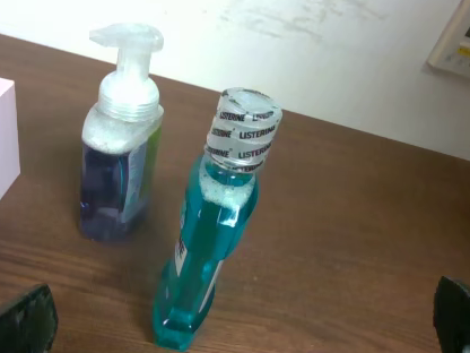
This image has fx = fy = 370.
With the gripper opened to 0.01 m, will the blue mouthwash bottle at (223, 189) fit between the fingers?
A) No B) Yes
A)
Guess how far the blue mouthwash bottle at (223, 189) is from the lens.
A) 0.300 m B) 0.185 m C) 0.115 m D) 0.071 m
B)
